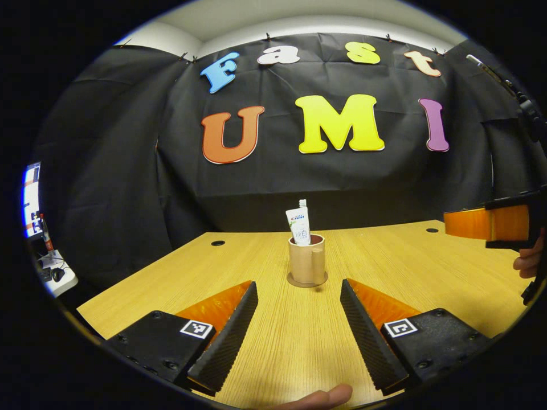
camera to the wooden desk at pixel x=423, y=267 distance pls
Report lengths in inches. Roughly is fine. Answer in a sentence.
Its depth is about 11 inches.

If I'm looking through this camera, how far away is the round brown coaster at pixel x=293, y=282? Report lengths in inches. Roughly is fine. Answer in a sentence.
The camera is 13 inches from the round brown coaster at pixel x=293, y=282.

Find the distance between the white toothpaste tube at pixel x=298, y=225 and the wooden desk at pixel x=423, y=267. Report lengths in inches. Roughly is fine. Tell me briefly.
approx 12 inches

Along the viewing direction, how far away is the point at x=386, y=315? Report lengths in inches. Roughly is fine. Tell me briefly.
3 inches, roughly.

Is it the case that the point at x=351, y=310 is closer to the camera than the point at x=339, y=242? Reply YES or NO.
YES.

